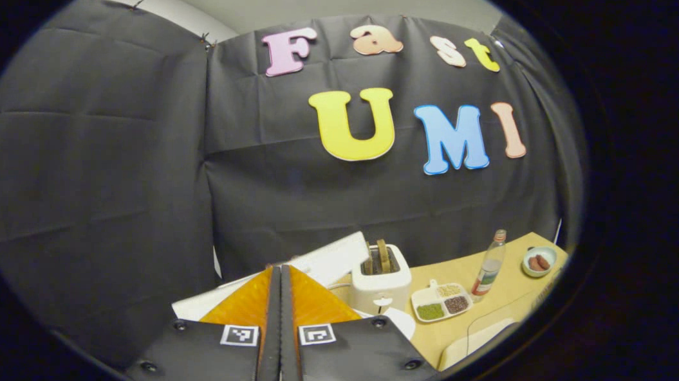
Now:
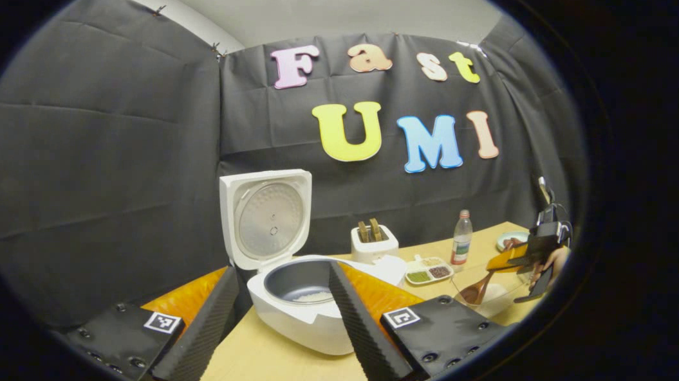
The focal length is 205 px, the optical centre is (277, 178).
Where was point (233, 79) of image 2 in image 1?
[221, 69]
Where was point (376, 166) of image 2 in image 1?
[388, 166]
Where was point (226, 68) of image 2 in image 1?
[215, 58]
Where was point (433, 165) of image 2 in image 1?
[457, 165]
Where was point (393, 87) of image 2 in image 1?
[406, 72]
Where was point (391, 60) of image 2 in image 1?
[401, 42]
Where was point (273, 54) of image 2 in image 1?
[265, 40]
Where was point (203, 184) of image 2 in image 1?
[182, 188]
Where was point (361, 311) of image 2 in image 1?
on the gripper
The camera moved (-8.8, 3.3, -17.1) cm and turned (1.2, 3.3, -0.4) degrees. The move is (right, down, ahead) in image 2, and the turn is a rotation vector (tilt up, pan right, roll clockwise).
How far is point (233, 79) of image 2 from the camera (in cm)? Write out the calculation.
In image 1: (221, 69)
Lens distortion: too large to triangulate
Estimated depth ≈ 117.2 cm
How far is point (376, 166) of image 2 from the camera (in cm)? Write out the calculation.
In image 1: (388, 166)
Lens distortion: too large to triangulate
Estimated depth ≈ 92.3 cm
